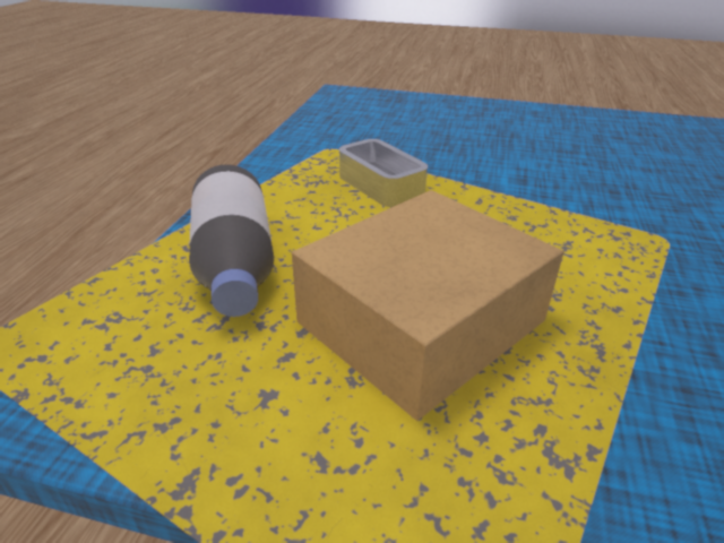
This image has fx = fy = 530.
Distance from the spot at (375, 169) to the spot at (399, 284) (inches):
9.1
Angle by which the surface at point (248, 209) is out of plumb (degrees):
58
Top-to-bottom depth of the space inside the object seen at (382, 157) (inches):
0.9
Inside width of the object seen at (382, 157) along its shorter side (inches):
1.6
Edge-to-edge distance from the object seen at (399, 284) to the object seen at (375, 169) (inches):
3.4
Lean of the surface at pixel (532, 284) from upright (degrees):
0
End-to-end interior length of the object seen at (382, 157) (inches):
3.2
